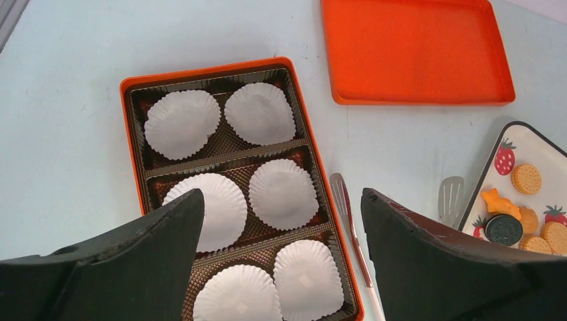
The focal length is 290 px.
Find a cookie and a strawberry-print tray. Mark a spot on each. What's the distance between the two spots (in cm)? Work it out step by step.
Cookie: at (526, 176), depth ≈ 44.3 cm
Strawberry-print tray: at (522, 147), depth ≈ 46.6 cm
Gap across the image ≈ 4.9 cm
Depth gap = 46.6 - 44.3 = 2.3 cm
Total distance = √(gap across the image² + depth gap²) = √(4.9² + 2.3²) = 5.4 cm
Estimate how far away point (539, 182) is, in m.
0.446
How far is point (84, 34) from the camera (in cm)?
36.7
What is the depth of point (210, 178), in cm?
34.1
